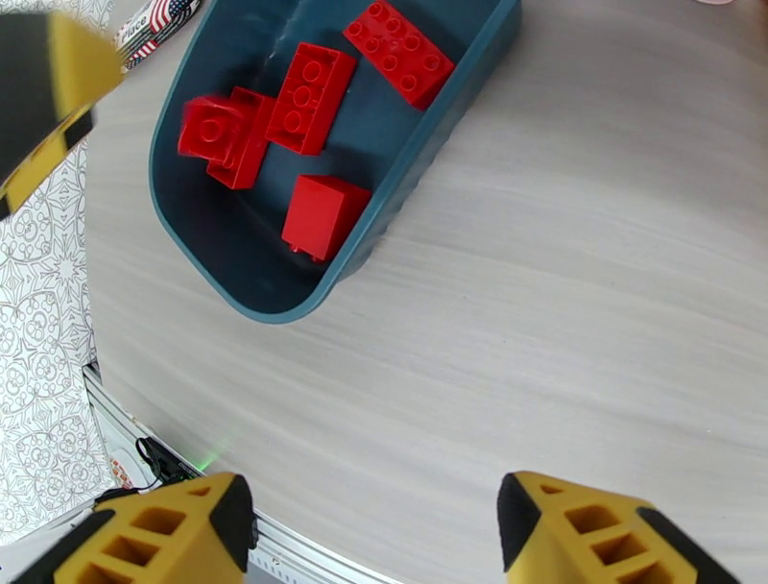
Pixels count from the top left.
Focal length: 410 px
How much up or down, in tool terms, separates the jaws' aim from the dark teal tray seen at (382,144)?
Approximately 62 millimeters up.
How far in front of the end effector tip, along its axis, is the dark teal tray seen at (382,144)?
Something like 174 millimeters.
